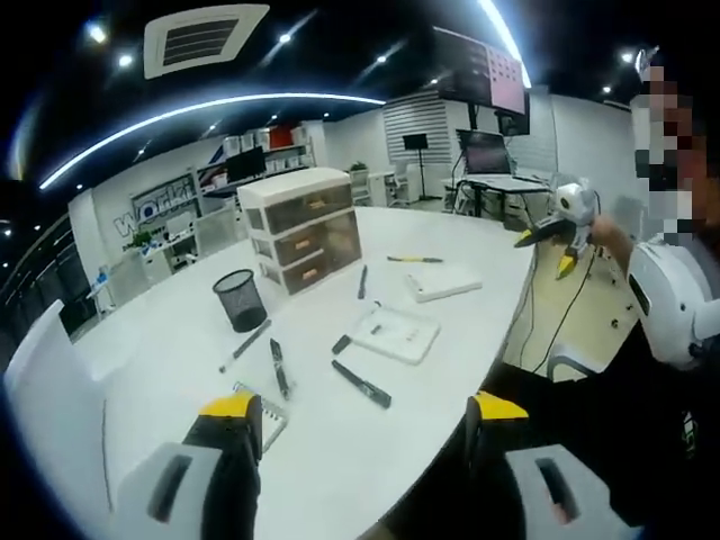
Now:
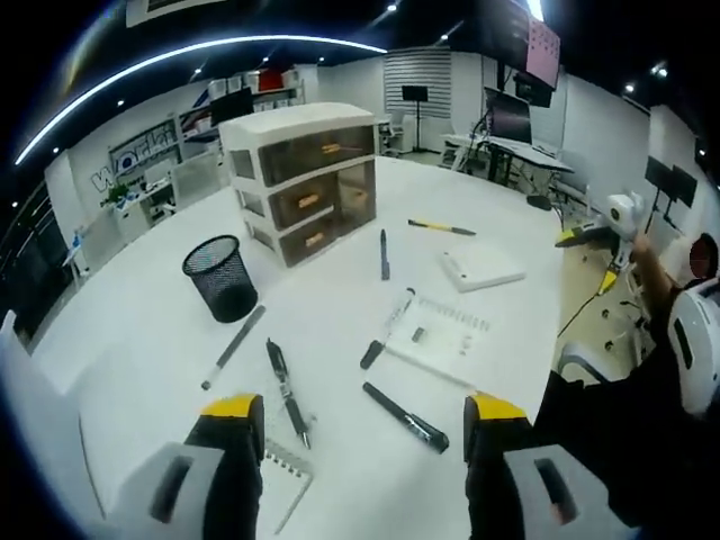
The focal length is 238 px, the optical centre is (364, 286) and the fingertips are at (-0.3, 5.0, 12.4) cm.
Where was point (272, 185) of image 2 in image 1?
[276, 233]
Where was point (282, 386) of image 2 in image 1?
[276, 363]
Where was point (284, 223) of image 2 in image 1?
[286, 261]
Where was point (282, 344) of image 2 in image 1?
[280, 341]
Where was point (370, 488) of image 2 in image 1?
[328, 430]
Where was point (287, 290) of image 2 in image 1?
[288, 310]
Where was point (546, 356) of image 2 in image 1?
[493, 344]
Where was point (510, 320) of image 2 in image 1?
[460, 319]
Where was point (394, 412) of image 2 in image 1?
[352, 380]
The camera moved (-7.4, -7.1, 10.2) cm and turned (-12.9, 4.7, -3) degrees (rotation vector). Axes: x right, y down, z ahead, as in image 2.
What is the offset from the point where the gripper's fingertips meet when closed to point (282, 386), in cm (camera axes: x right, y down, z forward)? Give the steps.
Same point in image 1: (276, 363)
Lens distortion: significant, but it mostly cancels in the depth
Corrected for the turn = (276, 363) rotated by (12.9, -4.7, 3) degrees = (255, 303)
Disparity in y = 303 - 386 = -83 px
Pixels from centre = 303 - 286 = 17 px
Depth = (focal length · move down - pixels from centre · move ahead) / disparity = (238 · (-7.1) - 17 · 10.2) / (-83) = (-1689.8 - 173.4) / (-83) = -1863.2 / (-83) = 22.4 cm
Right of the camera ≈ -8.6 cm
Down from the camera ≈ 10.5 cm
Offset = (right, down, depth) - fingertips = (-8.6, 10.5, 22.4) - (-0.3, 5.0, 12.4) = (-8.3, 5.5, 10.0) cm
If I closed now, would that point be between the fingertips? no
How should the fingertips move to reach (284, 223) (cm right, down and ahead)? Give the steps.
Same point in image 1: (286, 261)
Lens distortion: small
Corrected for the turn = (286, 261) rotated by (12.9, -4.7, 3) degrees = (262, 198)
Disparity in y = 198 - 223 = -25 px
Pixels from centre = 198 - 286 = -88 px
Depth = (focal length · move down - pixels from centre · move ahead) / disparity = (238 · (-7.1) - (-88) · 10.2) / (-25) = (-1689.8 - (-897.6)) / (-25) = -792.2 / (-25) = 31.7 cm
Right of the camera ≈ -11.5 cm
Down from the camera ≈ -9.1 cm
Offset = (right, down, depth) - fingertips = (-11.5, -9.1, 31.7) - (-0.3, 5.0, 12.4) = (-11.2, -14.1, 19.3) cm
If I closed now, would that point be between the fingertips? no
